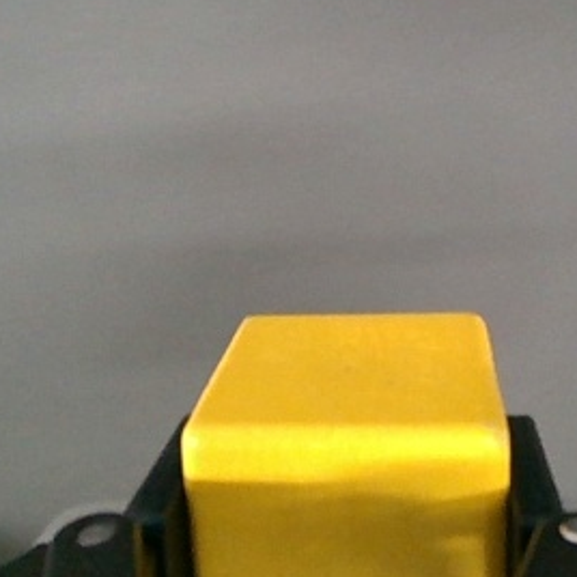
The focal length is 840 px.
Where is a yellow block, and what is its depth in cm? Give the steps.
Pixel: (343, 435)
Edge pixels: (190, 501), (504, 501)
Span in pixels = 504 - 190 = 314 px
Physical span ~ 4.7 cm
Distance from the camera = focal length * physical span / span in pixels = 840 * 4.7 / 314 = 12.6 cm
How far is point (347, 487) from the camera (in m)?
0.124
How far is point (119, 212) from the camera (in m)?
0.395
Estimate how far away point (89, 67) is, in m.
0.378
